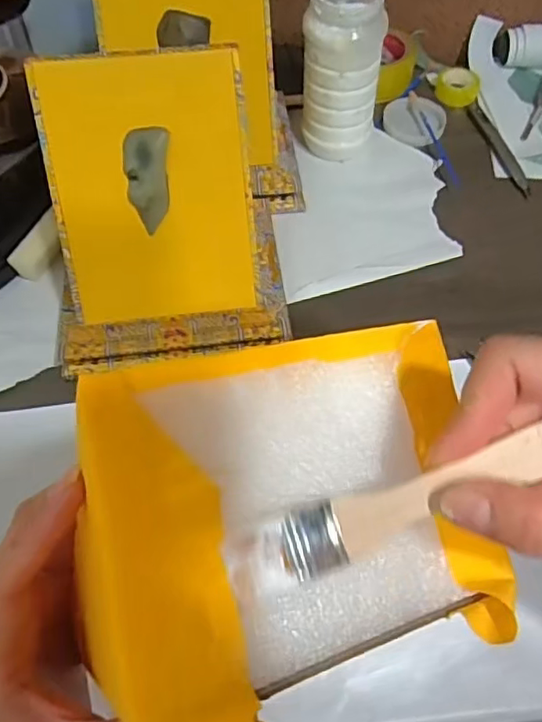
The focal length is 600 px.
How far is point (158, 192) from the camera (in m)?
0.401
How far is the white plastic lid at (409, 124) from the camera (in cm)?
70.9
